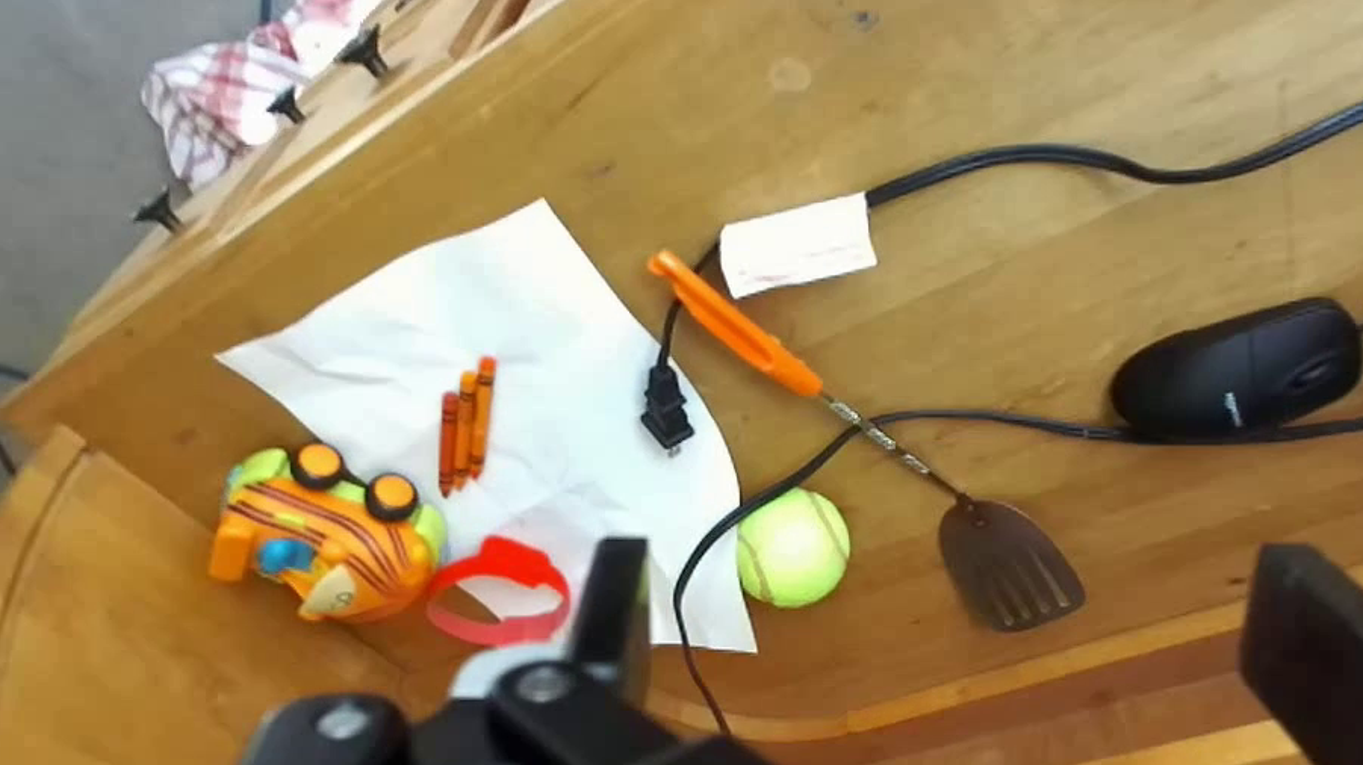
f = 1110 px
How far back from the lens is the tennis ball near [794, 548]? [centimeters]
Approximately 56.7 cm.
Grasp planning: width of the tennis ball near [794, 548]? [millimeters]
Approximately 61 mm.
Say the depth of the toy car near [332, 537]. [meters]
Approximately 0.605 m.
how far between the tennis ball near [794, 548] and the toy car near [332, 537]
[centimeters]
Approximately 25.3 cm.
